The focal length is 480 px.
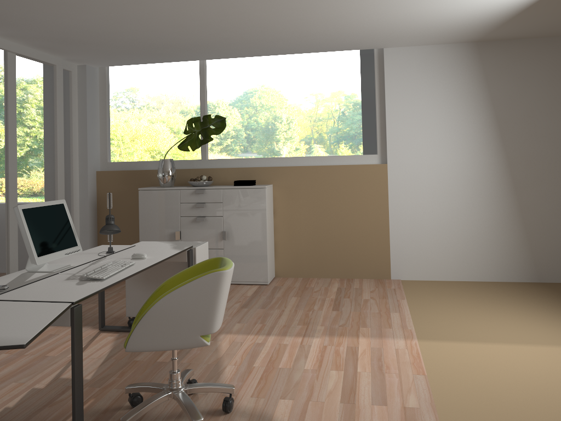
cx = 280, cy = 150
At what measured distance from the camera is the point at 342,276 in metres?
5.54

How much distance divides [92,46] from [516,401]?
480 cm

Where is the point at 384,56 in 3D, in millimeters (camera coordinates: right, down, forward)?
(1187, -1082, 5513)

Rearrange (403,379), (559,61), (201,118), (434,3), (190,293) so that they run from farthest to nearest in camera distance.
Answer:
(201,118)
(559,61)
(434,3)
(403,379)
(190,293)

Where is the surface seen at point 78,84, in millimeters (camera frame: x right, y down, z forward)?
(-2514, -828, 5988)

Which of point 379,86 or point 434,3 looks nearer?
point 434,3

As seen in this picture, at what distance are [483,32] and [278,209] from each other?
2.94 metres

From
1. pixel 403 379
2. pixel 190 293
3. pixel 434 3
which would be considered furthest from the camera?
pixel 434 3

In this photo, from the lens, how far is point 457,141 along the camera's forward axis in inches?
210

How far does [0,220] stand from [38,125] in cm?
111

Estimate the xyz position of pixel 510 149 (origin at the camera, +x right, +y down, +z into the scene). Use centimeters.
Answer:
(250, -2, 524)

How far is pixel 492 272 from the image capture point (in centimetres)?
526

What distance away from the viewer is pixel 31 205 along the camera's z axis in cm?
303

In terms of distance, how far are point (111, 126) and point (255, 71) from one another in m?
2.01

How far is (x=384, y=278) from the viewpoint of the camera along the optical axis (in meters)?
5.46

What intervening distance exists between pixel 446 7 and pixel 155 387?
3.58m

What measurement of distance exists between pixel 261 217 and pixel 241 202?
0.28 m

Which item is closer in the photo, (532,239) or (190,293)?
(190,293)

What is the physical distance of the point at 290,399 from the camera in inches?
107

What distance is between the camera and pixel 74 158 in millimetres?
5879

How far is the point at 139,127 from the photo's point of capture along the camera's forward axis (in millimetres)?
6153

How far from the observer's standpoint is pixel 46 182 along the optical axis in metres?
5.31

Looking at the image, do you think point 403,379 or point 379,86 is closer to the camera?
point 403,379
